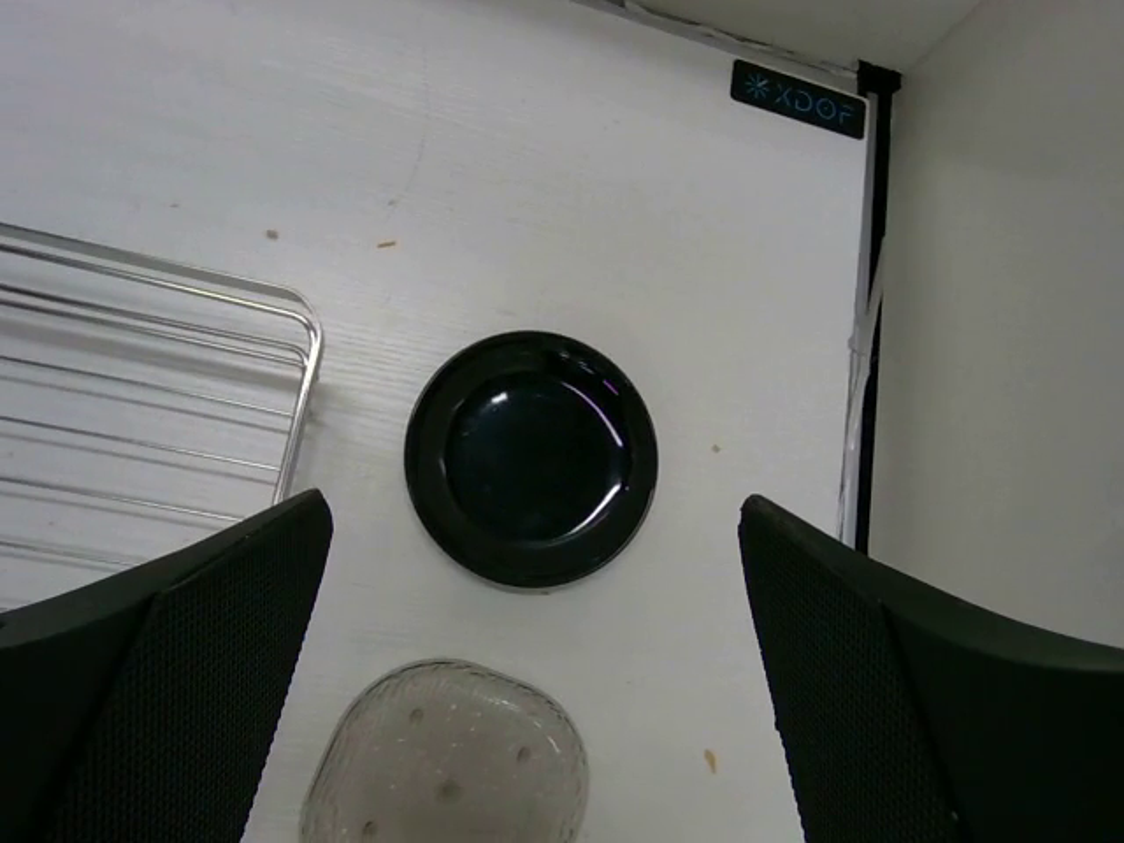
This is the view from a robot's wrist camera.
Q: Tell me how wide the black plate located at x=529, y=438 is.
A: 148 mm
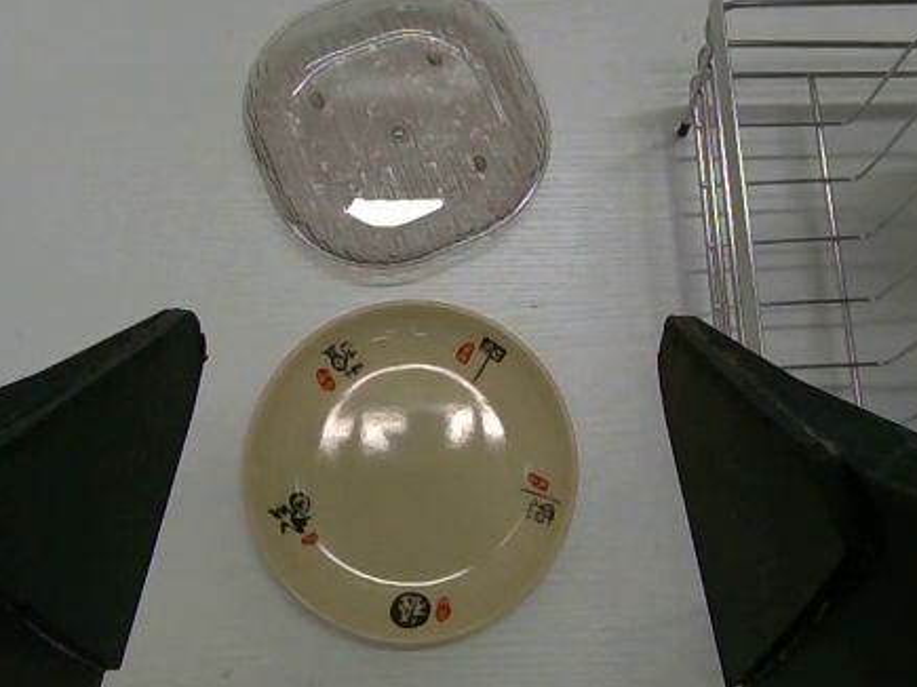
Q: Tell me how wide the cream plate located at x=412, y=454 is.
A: 151 mm
